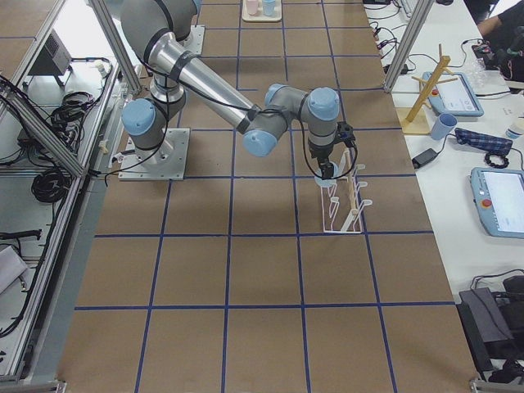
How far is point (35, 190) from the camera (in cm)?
186.6
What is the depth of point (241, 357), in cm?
87.3
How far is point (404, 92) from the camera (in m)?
1.502
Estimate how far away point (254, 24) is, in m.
1.670
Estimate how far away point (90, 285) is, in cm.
97.7
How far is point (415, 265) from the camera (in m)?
1.000
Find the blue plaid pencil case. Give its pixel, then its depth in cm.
(468, 138), 131.9 cm
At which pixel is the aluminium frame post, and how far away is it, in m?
(419, 14), 1.103 m
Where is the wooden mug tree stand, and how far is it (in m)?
(416, 119), 1.397 m
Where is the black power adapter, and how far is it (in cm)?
(423, 158), 127.9 cm
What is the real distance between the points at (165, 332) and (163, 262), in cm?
21.7
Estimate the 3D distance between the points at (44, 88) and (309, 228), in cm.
243.9
